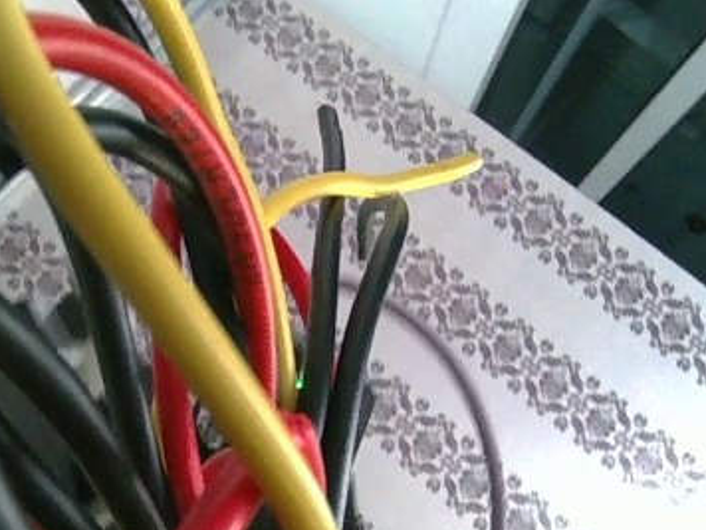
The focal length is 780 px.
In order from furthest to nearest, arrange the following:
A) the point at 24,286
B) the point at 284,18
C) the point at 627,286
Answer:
the point at 284,18, the point at 627,286, the point at 24,286

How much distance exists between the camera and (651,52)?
94.21 inches

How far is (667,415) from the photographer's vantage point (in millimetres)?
841

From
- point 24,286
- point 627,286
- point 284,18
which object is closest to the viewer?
point 24,286

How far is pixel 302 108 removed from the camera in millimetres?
906

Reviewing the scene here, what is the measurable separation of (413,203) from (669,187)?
2587 millimetres

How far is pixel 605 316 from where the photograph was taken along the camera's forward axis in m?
0.864

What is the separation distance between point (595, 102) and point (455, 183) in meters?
2.075

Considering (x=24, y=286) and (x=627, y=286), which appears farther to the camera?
(x=627, y=286)

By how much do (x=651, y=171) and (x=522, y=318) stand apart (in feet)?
8.464

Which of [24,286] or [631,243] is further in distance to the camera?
[631,243]

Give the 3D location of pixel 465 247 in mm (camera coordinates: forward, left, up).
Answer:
(872, -118, 18)

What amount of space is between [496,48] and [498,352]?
72.83 inches

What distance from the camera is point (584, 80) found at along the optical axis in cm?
273.3

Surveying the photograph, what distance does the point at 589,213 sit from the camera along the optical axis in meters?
0.893

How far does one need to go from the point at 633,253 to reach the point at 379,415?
1.065ft

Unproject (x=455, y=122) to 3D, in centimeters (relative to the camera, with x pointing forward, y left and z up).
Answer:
(90.8, -11.0, 15.7)

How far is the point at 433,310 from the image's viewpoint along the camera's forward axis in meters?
0.848

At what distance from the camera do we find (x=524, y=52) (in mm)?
2742

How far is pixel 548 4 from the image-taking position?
2.524m

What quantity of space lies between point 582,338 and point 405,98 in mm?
326

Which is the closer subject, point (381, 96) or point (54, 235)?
point (54, 235)

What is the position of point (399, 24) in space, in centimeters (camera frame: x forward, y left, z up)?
(266.6, -14.3, 78.2)
